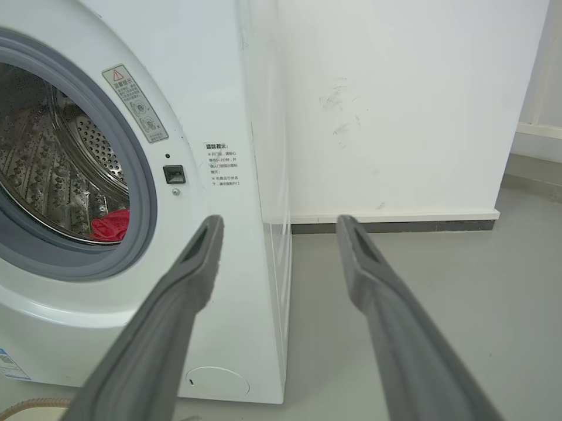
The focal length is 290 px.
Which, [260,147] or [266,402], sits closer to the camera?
[260,147]

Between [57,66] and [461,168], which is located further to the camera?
[461,168]

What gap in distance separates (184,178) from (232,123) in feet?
0.315

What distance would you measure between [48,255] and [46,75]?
293 mm

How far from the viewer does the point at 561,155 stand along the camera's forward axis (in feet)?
4.036

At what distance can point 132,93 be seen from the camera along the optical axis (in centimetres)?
28.9

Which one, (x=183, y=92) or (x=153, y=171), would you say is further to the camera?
(x=153, y=171)

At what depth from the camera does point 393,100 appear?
810 mm

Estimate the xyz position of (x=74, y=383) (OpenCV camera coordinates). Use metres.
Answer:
(-0.417, 0.349, 0.558)

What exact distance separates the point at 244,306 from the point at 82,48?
13.85 inches

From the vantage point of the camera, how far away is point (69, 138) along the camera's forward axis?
0.724m

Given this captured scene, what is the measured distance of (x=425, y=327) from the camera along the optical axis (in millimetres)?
67

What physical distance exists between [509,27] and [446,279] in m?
0.665

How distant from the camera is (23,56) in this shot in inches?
10.73

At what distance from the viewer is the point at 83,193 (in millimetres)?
705

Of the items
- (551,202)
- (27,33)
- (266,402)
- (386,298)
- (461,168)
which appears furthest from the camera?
(551,202)

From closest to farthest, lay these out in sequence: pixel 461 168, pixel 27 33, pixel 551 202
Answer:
pixel 27 33
pixel 461 168
pixel 551 202

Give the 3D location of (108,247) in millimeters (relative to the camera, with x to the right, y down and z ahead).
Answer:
(-298, 63, 488)

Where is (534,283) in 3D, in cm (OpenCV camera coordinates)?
(67.7, 19.6, 76.0)

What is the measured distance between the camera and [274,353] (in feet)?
1.489

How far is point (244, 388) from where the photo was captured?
0.514m

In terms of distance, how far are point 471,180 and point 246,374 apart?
855 millimetres

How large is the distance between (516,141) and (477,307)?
0.987m
